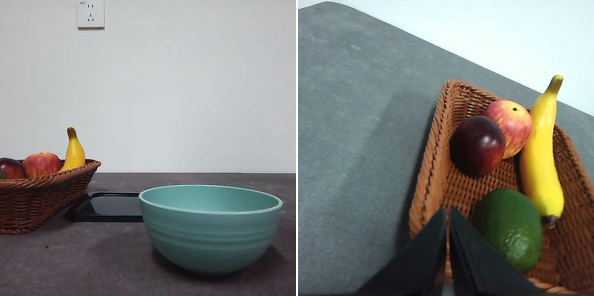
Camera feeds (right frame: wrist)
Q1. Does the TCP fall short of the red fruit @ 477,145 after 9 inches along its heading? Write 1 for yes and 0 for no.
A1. 0

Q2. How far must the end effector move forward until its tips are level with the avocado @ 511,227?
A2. 3.1 inches

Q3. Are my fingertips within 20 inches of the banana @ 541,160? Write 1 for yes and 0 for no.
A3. 1

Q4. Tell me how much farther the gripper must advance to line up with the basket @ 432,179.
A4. 3.6 inches

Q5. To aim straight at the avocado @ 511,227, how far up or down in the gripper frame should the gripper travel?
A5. Down: 2.5 inches

